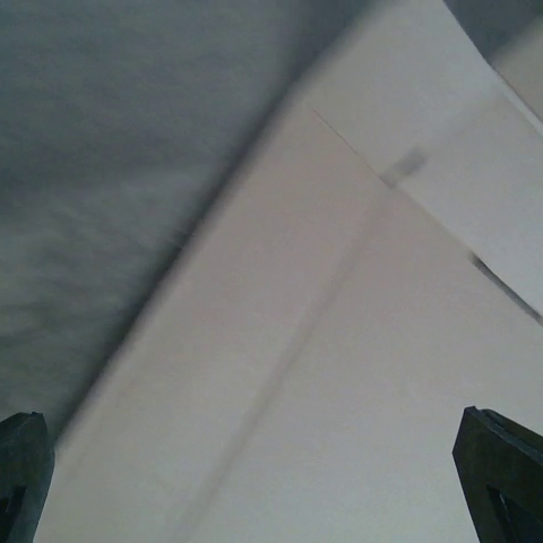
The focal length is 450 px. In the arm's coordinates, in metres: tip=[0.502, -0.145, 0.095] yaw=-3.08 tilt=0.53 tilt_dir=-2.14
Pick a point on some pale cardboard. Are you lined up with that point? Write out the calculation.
Pale cardboard: pixel (360, 362)
Going straight down, the gripper lands at: (183, 362)
Gap right in the image ~ 0.081 m
Gap up in the image ~ -0.007 m
Image right, in the arm's axes = (cos(yaw), sin(yaw)) = (cos(-3.08), sin(-3.08)) = (-0.998, -0.062)
Image up, in the arm's axes = (-sin(yaw), cos(yaw)) = (0.062, -0.998)
Move = gap right * image right + gap up * image up = 0.081 * (-0.998, -0.062) + (-0.007) * (0.062, -0.998) = (-0.081, 0.002) m
Target = tip + move = (0.502, -0.145) + (-0.081, 0.002) = (0.421, -0.143) m
Distance to move = sqrt((-0.081)**2 + 0.002**2) = 0.081 m
Lined up (within 0.02 m)? 0.081 >= 0.02, so no
